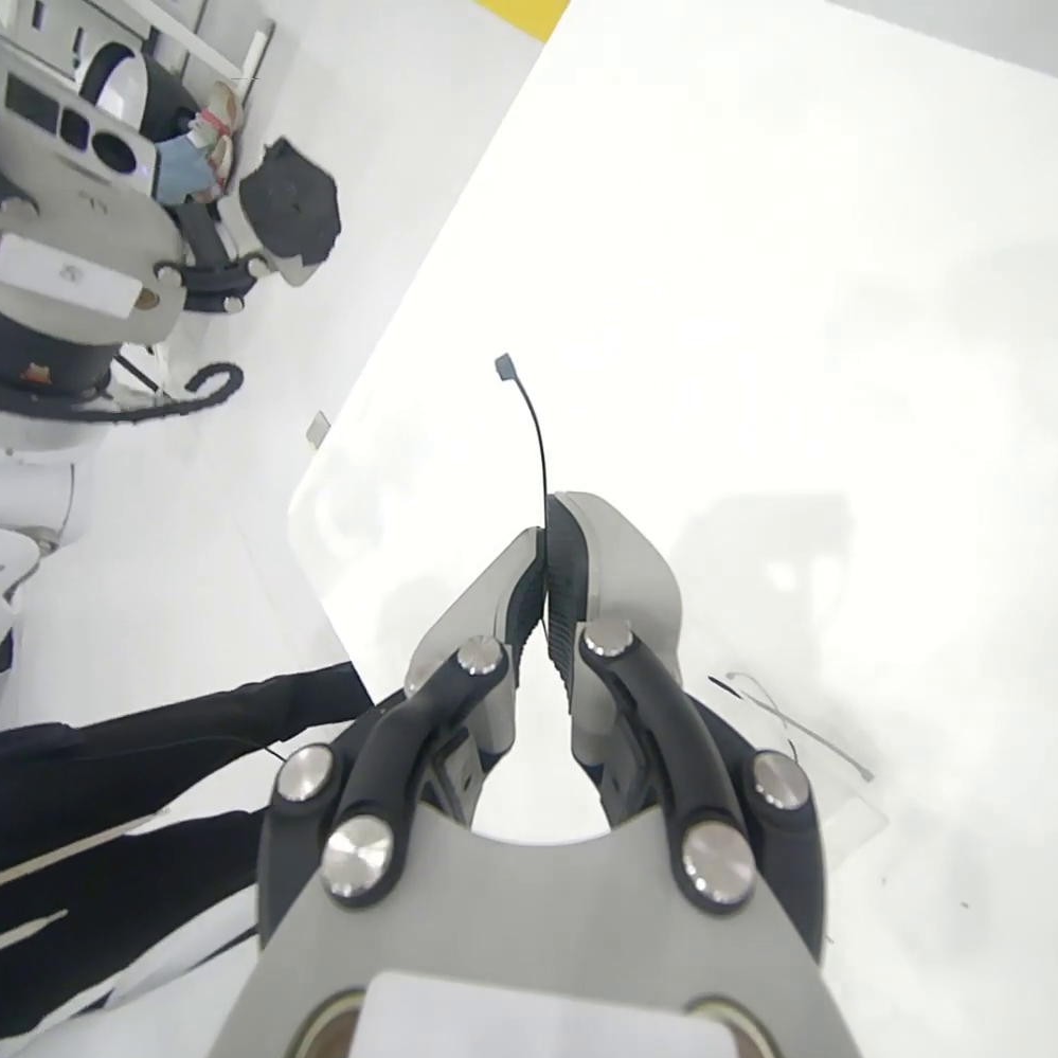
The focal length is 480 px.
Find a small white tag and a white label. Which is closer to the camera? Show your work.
Small white tag: at (29, 266), depth ≈ 16.6 cm
White label: at (433, 1050), depth ≈ 4.3 cm
Depths: 4.3 < 16.6
Closer to the camera: white label
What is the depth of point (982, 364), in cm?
22.4
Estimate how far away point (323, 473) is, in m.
0.491
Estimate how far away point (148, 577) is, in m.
2.201
